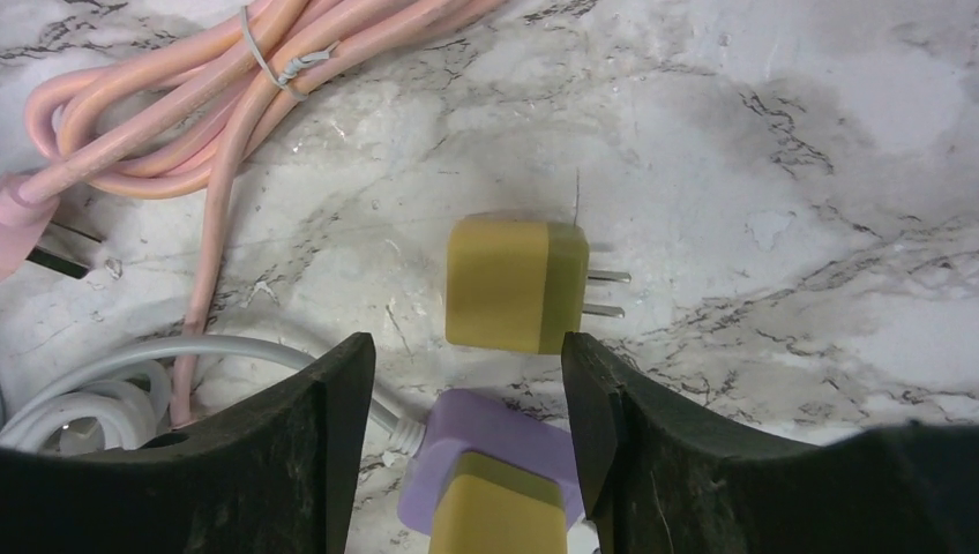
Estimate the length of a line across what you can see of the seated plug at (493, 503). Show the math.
True size ≈ 4.0 cm
Edges: (440, 503), (559, 503)
Apparent size = 559 - 440 = 119 px
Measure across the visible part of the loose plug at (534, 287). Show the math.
True size ≈ 4.3 cm
Edges: (529, 352), (541, 221)
Apparent size = √((541 - 529)² + (352 - 221)²) = 132 px
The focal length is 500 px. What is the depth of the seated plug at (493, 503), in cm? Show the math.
Distance from the camera = focal length × true size / apparent size = 500 × 4.0 / 119 = 16.8 cm
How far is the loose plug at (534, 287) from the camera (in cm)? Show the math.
Distance from the camera = focal length × true size / apparent size = 500 × 4.3 / 132 = 16.3 cm
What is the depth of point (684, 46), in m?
0.156
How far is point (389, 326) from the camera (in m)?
0.195
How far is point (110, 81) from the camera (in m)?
0.141
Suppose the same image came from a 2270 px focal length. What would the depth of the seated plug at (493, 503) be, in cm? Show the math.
Distance from the camera = focal length × true size / apparent size = 2270 × 4.0 / 119 = 76.3 cm
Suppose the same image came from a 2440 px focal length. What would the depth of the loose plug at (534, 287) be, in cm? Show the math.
Distance from the camera = focal length × true size / apparent size = 2440 × 4.3 / 132 = 79.5 cm
